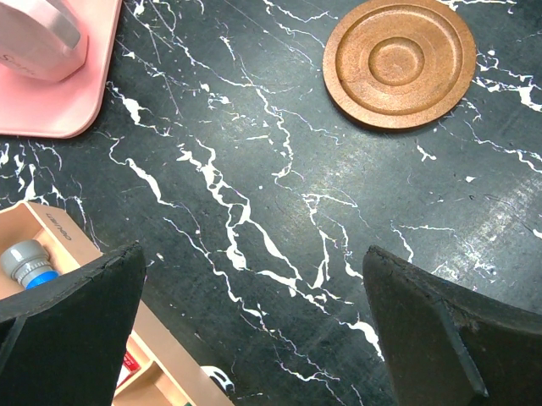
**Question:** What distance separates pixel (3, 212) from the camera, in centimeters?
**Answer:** 26.7 centimeters, roughly.

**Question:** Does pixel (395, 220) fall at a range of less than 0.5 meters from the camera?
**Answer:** yes

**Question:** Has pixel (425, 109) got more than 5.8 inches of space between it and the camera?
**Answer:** yes

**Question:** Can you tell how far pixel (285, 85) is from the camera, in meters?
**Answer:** The camera is 0.299 meters from pixel (285, 85).

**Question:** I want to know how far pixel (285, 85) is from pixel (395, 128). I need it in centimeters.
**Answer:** About 9.3 centimeters, straight-line.

